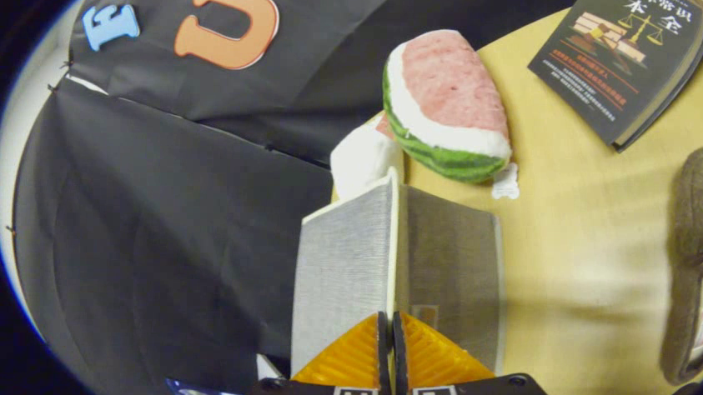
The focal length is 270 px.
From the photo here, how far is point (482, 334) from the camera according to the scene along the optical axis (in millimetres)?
205

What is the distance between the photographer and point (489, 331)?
0.214 m

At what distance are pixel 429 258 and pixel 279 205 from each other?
852 millimetres

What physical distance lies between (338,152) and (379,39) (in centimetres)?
31.2

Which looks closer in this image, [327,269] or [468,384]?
[468,384]

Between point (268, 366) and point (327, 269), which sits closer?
point (327, 269)

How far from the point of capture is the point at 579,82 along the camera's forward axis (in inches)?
7.43

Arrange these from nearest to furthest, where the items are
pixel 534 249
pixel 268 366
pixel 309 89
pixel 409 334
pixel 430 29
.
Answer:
pixel 409 334
pixel 534 249
pixel 430 29
pixel 309 89
pixel 268 366

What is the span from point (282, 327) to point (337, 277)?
950 mm

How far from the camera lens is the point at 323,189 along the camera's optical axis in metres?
1.051

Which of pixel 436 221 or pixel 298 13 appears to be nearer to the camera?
pixel 436 221

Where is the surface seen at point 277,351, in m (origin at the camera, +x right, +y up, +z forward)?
(-0.346, -0.735, 0.926)

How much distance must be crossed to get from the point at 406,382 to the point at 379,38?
63.6 cm

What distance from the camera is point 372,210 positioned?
0.198 metres

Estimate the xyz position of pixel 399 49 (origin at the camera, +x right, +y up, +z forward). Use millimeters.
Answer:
(66, 270, 360)

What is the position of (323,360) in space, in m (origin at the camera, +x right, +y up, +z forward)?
(-0.015, -0.079, 0.094)

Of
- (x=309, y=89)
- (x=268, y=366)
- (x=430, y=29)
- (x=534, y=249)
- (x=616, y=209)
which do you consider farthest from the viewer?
(x=268, y=366)

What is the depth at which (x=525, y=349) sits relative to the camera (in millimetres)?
202

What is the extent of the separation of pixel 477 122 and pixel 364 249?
0.192 m

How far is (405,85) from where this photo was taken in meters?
0.316

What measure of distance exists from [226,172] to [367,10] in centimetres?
74.9

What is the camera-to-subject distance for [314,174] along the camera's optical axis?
1.039 meters

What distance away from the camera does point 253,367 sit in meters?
0.867
